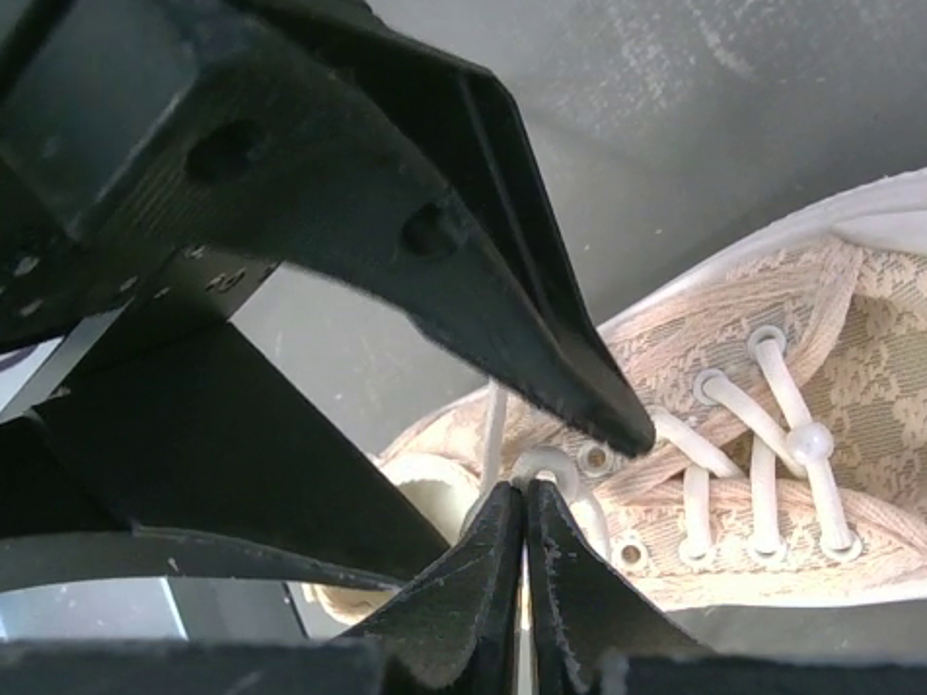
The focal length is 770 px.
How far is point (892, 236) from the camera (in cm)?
15.5
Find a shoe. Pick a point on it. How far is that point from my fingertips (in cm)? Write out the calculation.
Where the fingertips would meet: pixel (526, 499), depth ≈ 14.9 cm
Shoe: pixel (902, 390), depth ≈ 16.9 cm
Forward = object depth − fingertip depth = 16.9 − 14.9 = 2.0 cm
Right of the fingertips ≈ 8.3 cm
Down from the fingertips ≈ -2.1 cm
Distance = √(forward² + right² + down²) = √(2.0² + 8.3² + (-2.1)²) = 8.8 cm
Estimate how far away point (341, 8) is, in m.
0.086
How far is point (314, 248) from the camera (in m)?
0.085
